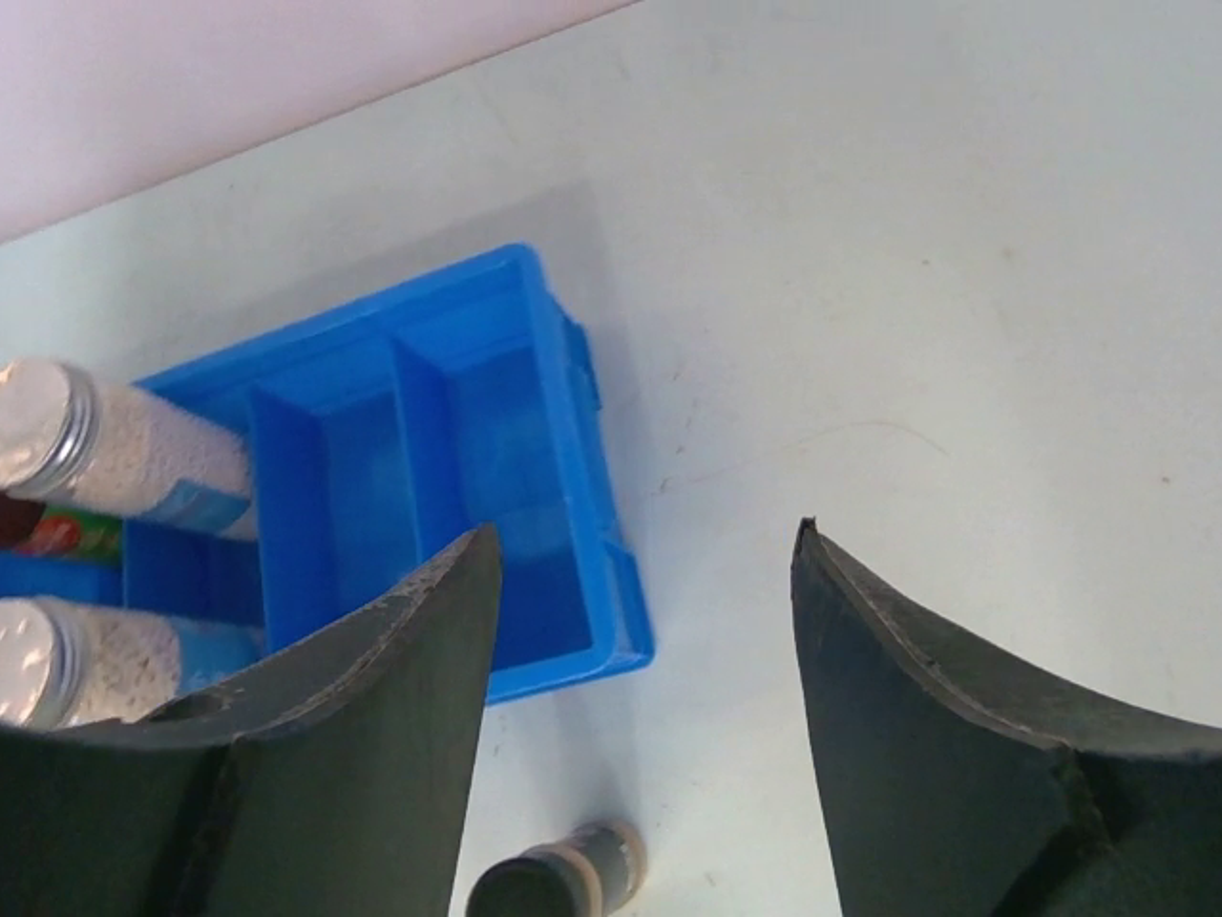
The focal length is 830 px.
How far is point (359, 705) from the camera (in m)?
0.08
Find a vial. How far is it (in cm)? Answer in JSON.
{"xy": [552, 879], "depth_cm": 28.8}
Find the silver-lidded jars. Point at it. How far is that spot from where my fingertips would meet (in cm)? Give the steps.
Where the fingertips would meet: pixel (643, 552), depth: about 14.9 cm
Silver-lidded jars: pixel (27, 425), depth: about 33.5 cm
Forward = object depth - fingertip depth = 33.5 - 14.9 = 18.6 cm
Right of the fingertips: about -25.5 cm
Down from the fingertips: about -3.1 cm
Distance = sqrt(forward^2 + right^2 + down^2) = sqrt(18.6^2 + (-25.5)^2 + (-3.1)^2) = 31.7 cm
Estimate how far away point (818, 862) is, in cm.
36.0
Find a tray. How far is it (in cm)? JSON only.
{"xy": [409, 411], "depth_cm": 41.0}
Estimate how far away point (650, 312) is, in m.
0.45
